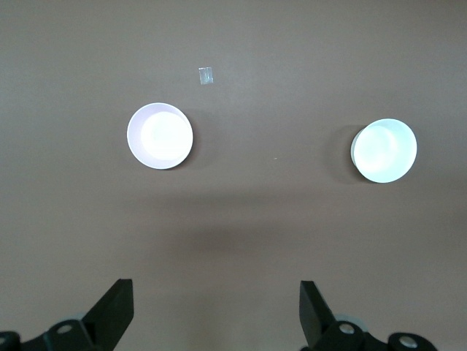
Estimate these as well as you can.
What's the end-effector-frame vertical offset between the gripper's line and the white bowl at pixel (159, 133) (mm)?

up: 115 millimetres

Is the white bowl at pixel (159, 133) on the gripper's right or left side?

left

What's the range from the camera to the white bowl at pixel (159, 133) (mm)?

541 millimetres

